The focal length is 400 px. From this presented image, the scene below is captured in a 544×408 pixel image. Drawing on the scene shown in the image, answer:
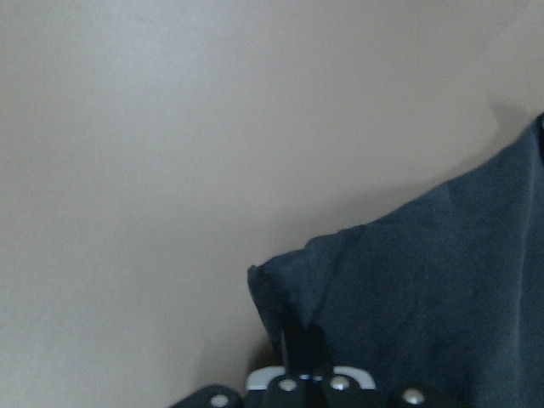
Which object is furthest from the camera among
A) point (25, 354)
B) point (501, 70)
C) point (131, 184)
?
point (501, 70)

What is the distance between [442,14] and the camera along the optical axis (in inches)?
12.60

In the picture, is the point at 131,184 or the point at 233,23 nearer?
the point at 131,184

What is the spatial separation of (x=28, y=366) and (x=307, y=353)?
0.100 metres

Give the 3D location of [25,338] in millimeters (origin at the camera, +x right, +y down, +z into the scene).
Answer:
(-90, 48, 144)

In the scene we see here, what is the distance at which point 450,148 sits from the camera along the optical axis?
0.254 meters

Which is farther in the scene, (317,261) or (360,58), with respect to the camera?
(360,58)

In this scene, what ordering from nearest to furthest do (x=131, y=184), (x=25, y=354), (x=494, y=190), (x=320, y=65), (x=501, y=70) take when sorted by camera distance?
(x=25, y=354) → (x=131, y=184) → (x=494, y=190) → (x=320, y=65) → (x=501, y=70)

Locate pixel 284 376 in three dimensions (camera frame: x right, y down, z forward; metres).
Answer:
(0.004, 0.052, 0.120)

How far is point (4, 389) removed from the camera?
136mm

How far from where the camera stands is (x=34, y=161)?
0.171m

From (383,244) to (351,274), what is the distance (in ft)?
0.082

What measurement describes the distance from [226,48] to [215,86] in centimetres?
3.2

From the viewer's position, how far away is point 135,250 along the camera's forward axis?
0.168m

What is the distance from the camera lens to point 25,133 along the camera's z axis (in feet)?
0.576

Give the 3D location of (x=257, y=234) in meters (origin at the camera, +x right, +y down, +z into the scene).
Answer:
(-0.007, 0.013, 0.186)

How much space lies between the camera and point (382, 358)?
0.580ft

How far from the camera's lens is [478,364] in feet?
0.588

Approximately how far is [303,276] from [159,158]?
8.9cm

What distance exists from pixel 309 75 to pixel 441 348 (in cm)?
17.1

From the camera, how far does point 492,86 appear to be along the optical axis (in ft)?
0.978

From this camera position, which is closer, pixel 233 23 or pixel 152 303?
pixel 152 303

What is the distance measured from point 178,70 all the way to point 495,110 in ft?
0.732
